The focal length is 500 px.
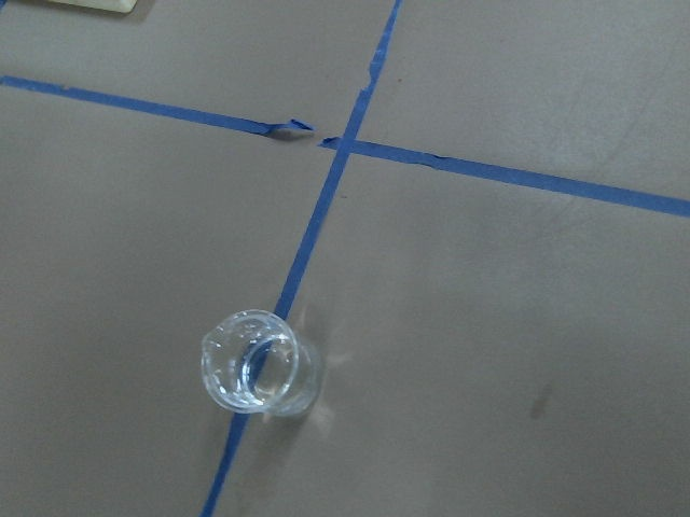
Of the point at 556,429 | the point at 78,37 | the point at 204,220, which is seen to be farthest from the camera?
the point at 78,37

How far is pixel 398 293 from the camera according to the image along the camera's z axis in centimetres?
30.1

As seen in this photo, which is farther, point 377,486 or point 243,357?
point 243,357

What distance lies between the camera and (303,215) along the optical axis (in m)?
0.334

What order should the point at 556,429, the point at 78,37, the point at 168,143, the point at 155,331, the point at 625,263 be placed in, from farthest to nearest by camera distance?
the point at 78,37, the point at 168,143, the point at 155,331, the point at 625,263, the point at 556,429

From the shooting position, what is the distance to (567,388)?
10.40 inches

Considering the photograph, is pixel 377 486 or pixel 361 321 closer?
pixel 377 486

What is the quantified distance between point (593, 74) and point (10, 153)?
0.450 meters

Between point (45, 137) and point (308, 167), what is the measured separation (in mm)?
235

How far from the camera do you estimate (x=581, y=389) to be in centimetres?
26.2

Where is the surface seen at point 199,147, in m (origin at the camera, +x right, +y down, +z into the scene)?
(-0.109, -0.082, 0.372)

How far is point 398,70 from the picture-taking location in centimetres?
35.6

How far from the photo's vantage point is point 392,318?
0.975 feet

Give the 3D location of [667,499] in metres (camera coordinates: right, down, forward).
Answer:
(0.155, 0.117, 0.238)

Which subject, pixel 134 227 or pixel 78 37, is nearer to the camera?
pixel 134 227

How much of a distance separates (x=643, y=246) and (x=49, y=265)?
0.394m

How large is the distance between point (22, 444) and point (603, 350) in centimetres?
35.9

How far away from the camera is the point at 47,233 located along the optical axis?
376mm

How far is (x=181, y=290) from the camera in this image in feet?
1.096

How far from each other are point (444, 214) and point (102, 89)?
306 millimetres

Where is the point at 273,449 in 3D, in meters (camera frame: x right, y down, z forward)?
(-0.042, 0.111, 0.287)

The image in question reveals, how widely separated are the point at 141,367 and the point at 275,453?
0.107 meters

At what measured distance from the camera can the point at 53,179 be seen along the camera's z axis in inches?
15.48
